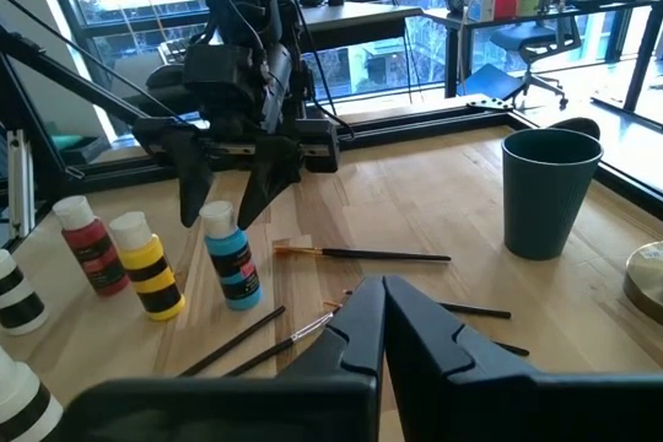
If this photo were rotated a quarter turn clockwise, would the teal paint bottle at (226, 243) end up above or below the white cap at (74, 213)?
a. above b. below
b
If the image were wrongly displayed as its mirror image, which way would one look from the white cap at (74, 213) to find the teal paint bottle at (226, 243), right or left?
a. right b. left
b
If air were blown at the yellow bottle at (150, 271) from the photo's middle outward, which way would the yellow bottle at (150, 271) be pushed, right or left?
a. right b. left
b
